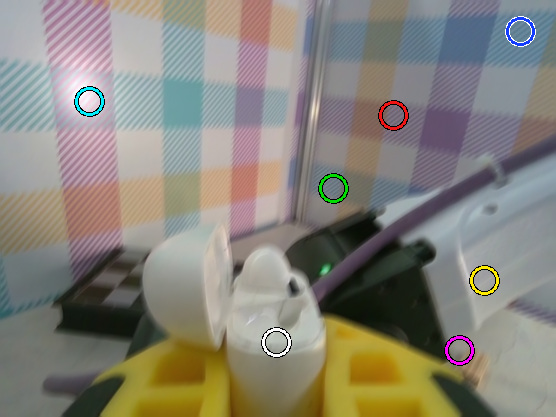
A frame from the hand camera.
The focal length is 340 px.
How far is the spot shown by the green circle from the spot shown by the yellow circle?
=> about 31.4 inches
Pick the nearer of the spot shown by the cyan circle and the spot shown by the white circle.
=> the spot shown by the white circle
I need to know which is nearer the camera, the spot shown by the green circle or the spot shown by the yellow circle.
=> the spot shown by the yellow circle
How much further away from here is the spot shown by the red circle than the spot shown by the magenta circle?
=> about 11.4 inches
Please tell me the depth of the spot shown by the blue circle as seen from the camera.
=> about 24.2 inches
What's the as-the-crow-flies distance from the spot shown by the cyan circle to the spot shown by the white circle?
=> about 22.4 inches
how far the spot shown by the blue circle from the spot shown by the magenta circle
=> about 22.5 inches
